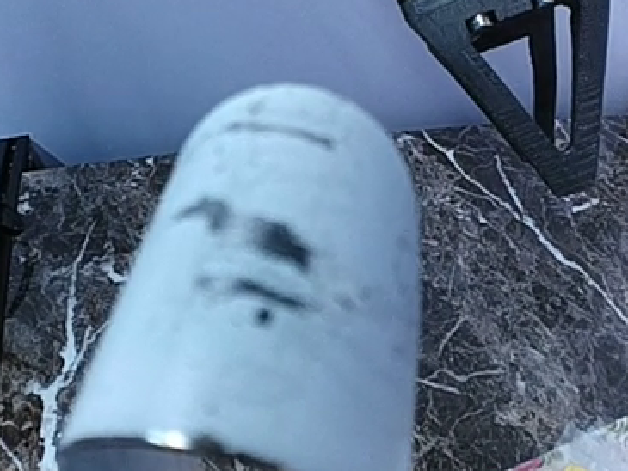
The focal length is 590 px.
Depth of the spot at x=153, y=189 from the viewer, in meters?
Somewhere near 0.435m.
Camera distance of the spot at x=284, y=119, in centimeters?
I'd say 7.6cm.
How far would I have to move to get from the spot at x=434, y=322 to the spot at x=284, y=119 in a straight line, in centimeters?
About 30.7cm.
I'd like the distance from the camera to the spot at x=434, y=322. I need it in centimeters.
36.3cm from the camera.
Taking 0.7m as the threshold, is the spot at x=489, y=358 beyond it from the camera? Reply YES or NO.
NO.
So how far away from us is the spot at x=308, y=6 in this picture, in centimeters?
That's 47.2cm.
